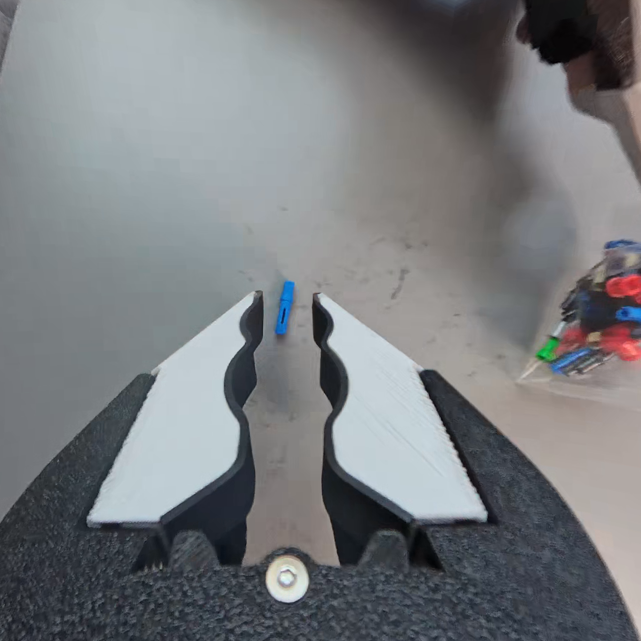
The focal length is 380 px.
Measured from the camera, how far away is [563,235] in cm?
20.1

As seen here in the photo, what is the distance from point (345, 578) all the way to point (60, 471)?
0.054 meters

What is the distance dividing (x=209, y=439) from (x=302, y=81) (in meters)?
0.179

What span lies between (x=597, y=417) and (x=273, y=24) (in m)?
0.244

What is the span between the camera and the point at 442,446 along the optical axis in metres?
0.077

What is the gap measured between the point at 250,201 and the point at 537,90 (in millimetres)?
160

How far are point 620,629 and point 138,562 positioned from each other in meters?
0.067

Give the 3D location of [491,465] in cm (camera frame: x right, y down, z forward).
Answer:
(3.2, 2.8, 7.4)

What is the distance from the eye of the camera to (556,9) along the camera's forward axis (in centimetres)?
13.5

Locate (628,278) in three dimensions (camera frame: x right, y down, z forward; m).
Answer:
(0.107, -0.014, 0.144)

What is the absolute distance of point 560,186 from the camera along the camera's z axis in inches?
8.04

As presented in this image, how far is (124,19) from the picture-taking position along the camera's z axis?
175 mm

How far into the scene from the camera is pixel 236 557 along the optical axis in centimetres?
15.1

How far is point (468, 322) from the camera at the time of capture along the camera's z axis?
18.5 cm

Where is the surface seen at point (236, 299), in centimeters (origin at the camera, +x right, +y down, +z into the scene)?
(-3.9, -0.9, 16.7)

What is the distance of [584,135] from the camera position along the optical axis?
0.211 m

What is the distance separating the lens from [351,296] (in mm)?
177

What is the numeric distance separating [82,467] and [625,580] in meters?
0.234
